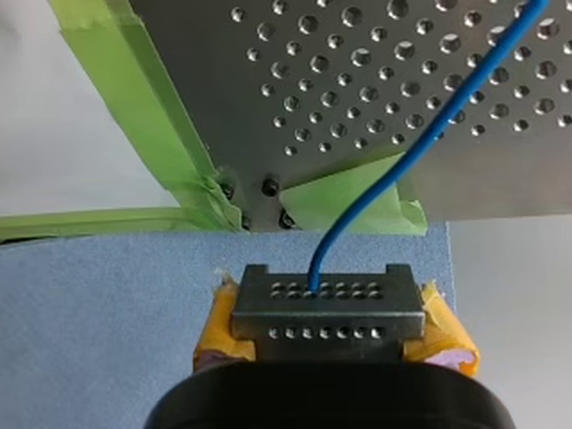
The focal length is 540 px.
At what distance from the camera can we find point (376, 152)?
29.6 centimetres

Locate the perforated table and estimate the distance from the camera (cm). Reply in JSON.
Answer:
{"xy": [508, 134], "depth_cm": 27.0}

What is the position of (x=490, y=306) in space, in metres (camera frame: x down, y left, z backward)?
(0.108, -0.239, -0.615)

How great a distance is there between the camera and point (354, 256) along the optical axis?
399mm

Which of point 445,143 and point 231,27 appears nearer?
point 231,27

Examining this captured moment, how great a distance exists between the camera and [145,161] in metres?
0.336

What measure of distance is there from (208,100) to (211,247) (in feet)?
0.479

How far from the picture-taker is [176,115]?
303 mm

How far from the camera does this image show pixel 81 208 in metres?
0.393

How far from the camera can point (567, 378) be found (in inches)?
26.06

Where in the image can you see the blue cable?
(401, 167)

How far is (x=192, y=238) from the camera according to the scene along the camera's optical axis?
1.336ft

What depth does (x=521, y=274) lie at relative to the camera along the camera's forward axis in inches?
22.44

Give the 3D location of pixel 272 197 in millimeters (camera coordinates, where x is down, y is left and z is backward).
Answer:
(-11, 8, -339)

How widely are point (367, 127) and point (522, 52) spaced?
0.082 meters

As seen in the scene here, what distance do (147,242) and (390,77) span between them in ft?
0.782

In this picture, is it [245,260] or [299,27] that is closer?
[299,27]

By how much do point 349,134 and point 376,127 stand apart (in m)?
0.015

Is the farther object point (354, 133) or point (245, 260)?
point (245, 260)
